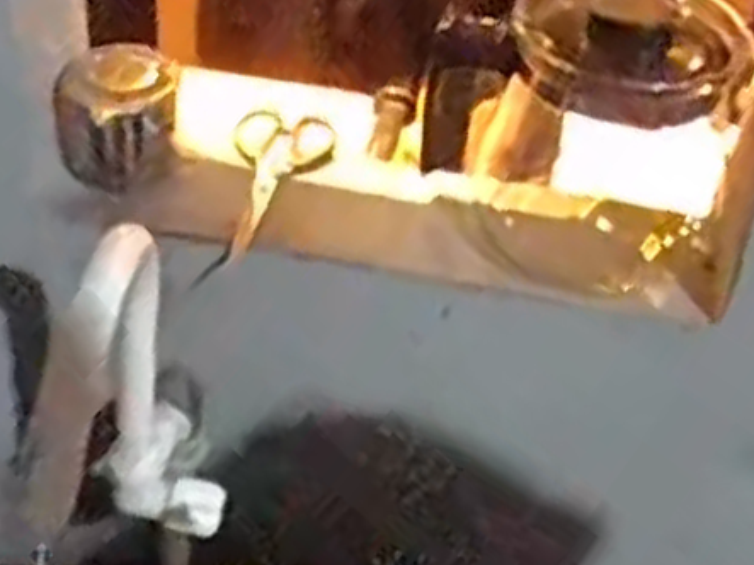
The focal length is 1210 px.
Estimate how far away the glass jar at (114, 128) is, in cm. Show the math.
Endpoints: (117, 43), (117, 195)
Real size ≈ 9.2 cm
Size in the image = 195 - 43 = 152 px
Depth = focal length × real size / size in the image = 1210 × 9.2 / 152 = 73.2 cm
